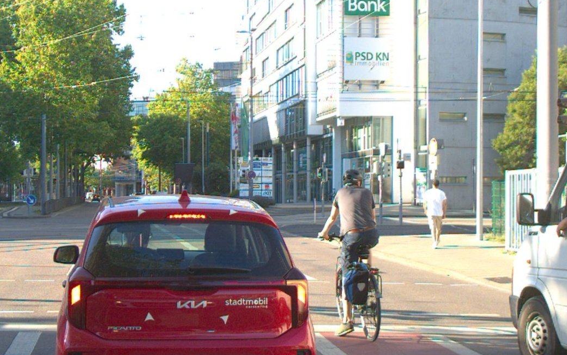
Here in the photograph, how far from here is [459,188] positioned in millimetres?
64006

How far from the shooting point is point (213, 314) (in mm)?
5052

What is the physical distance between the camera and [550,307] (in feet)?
26.5

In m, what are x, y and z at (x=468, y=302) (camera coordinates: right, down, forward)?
(2.69, 1.75, 13.21)

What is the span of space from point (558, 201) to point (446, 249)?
1522 centimetres

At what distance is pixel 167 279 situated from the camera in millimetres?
5012

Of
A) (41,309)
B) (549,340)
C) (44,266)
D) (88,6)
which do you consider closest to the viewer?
(549,340)

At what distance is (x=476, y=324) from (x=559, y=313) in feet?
10.3

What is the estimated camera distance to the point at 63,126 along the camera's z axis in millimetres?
63314

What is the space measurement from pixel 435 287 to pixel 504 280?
6.48 feet

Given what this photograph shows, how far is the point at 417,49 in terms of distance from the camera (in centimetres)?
6554

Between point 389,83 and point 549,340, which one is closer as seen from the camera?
point 549,340

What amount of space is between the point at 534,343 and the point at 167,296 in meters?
4.48

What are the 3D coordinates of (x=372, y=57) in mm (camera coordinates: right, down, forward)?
(6643, -8671, 67652)

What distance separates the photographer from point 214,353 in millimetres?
5054

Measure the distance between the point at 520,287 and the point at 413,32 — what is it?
58353mm

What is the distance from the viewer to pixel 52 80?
199ft

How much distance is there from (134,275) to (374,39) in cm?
6411

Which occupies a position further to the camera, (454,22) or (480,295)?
(454,22)

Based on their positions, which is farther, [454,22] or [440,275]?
[454,22]

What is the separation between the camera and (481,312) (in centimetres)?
1222

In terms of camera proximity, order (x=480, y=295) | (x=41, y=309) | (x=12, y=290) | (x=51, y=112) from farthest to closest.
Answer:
(x=51, y=112) > (x=480, y=295) > (x=12, y=290) > (x=41, y=309)

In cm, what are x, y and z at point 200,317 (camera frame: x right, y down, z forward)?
(-48, 77, 504)
